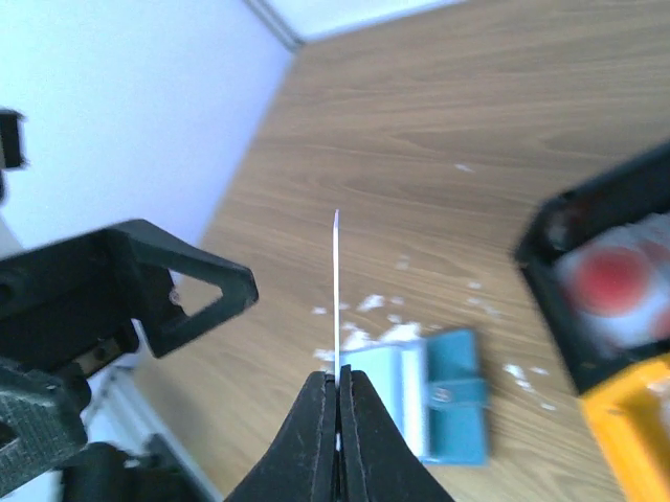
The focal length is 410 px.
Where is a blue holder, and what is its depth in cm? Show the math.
Pixel: (426, 381)
Edge pixels: (408, 342), (431, 463)
Apparent size = √((431 − 408)² + (463 − 342)²) = 123 px
Physical size ≈ 10.8 cm
Depth = focal length × physical size ÷ apparent size = 410 × 10.8 ÷ 123 = 36.0 cm
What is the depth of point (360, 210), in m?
0.51
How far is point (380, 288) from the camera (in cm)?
44.3
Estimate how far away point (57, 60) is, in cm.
58.9
